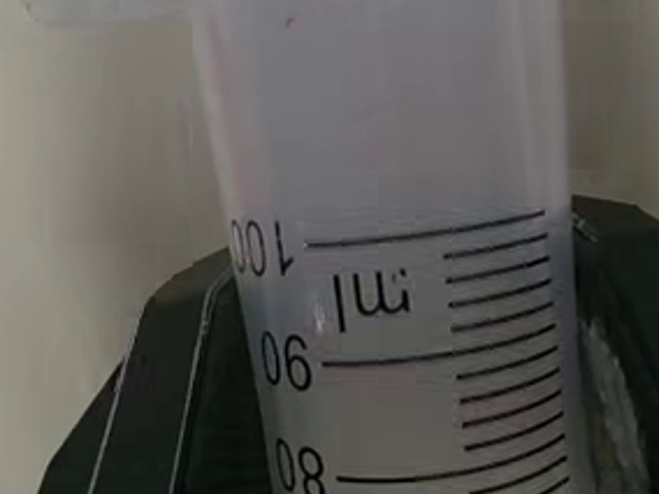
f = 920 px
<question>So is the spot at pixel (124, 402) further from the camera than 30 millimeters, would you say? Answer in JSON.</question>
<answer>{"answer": true}</answer>
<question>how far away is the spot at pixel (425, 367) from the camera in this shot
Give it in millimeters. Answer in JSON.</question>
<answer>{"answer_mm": 79}</answer>
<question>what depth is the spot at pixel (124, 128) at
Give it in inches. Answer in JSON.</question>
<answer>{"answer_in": 4.0}</answer>
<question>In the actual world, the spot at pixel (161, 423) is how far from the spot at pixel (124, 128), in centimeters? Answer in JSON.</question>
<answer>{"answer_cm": 4.4}</answer>
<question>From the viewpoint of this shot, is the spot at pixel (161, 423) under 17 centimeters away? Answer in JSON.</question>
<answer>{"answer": true}</answer>
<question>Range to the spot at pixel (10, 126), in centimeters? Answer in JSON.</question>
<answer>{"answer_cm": 10.5}</answer>
